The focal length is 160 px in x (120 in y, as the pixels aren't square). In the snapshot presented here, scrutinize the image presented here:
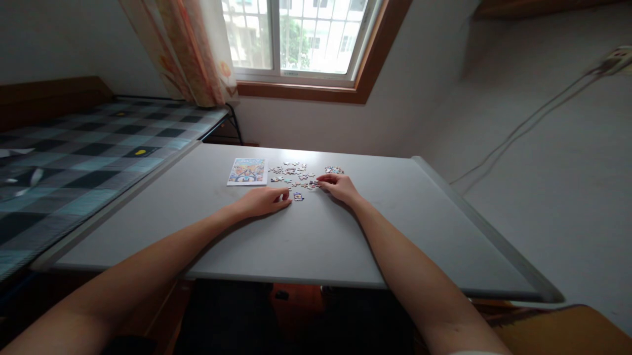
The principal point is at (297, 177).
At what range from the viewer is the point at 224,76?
0.98 m

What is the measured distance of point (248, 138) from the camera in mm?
1395

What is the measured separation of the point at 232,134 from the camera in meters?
1.25

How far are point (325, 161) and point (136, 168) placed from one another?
2.266 feet

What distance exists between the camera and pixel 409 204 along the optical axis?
390mm

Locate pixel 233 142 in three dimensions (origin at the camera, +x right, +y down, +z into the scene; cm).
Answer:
(-54.1, -39.3, 131.2)

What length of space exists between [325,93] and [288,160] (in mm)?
898

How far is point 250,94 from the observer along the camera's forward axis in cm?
107.7

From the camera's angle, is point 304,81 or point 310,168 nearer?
point 310,168

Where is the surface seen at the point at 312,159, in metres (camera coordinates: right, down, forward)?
(0.050, -0.082, 0.529)

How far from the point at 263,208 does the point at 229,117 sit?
1.12 m

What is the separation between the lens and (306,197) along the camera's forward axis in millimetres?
395

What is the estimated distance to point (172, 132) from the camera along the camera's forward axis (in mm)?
811

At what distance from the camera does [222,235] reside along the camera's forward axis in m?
0.29

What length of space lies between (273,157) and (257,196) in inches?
9.83

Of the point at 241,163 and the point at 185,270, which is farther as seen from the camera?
the point at 241,163

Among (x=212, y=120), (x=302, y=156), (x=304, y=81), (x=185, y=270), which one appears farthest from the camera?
(x=304, y=81)

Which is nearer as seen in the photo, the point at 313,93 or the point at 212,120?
the point at 212,120

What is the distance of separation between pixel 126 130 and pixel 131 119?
0.488 ft

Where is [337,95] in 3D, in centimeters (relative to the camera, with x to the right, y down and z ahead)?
(26.8, -74.4, 106.2)

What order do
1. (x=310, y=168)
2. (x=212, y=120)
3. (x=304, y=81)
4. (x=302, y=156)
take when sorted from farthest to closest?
(x=304, y=81), (x=212, y=120), (x=302, y=156), (x=310, y=168)

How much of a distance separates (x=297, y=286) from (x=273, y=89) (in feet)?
4.96

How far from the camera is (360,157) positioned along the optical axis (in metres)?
0.55
